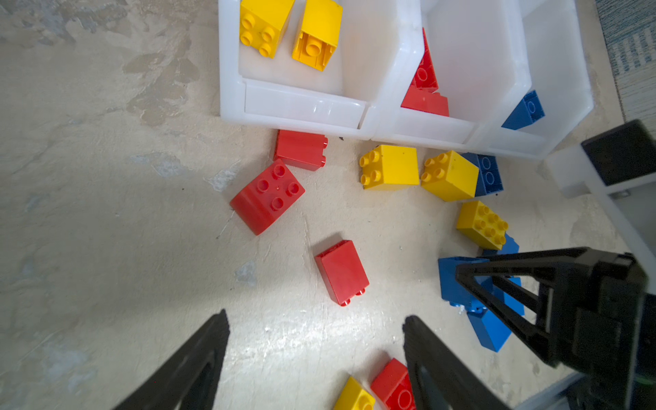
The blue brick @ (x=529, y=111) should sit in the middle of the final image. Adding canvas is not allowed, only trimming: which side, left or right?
left
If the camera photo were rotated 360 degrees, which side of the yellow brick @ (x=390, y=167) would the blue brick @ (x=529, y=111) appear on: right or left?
right
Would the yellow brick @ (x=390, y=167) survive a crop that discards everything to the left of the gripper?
yes
